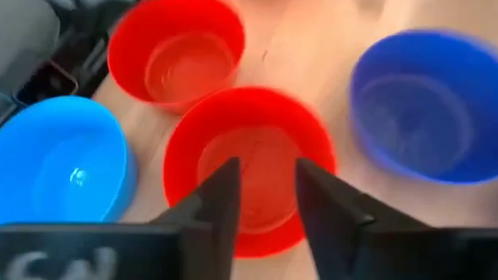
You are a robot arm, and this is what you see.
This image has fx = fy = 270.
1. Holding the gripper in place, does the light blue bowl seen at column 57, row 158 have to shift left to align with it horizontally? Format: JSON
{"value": false}
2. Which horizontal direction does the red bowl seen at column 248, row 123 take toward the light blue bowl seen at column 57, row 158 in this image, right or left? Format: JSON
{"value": "left"}
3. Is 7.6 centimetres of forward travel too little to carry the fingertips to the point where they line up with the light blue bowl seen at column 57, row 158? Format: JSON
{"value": true}
